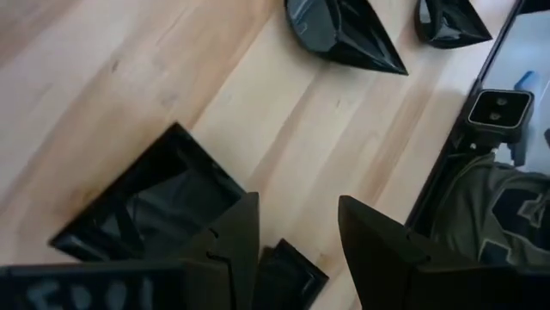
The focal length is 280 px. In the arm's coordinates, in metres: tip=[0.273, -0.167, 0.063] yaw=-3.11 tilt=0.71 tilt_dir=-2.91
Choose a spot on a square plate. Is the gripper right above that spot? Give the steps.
Square plate: pixel (142, 207)
Going straight down, the gripper lands at: (238, 179)
Error right in the picture ≈ -0.047 m
Error up in the picture ≈ -0.004 m
Picture right, in the arm's axes = (cos(yaw), sin(yaw)) = (cos(-3.11), sin(-3.11)) = (-1.000, -0.032)
Picture up, in the arm's axes = (-sin(yaw), cos(yaw)) = (0.032, -1.000)
Move = error right × picture right + error up × picture up = -0.047 × (-1.000, -0.032) + (-0.004) × (0.032, -1.000) = (0.047, 0.006) m
Goal = tip + move = (0.273, -0.167) + (0.047, 0.006) = (0.320, -0.161) m
Length of the move = √(0.047² + 0.006²) = 0.047 m
Lined up (within 0.02 m)? 0.047 ≥ 0.02, so no
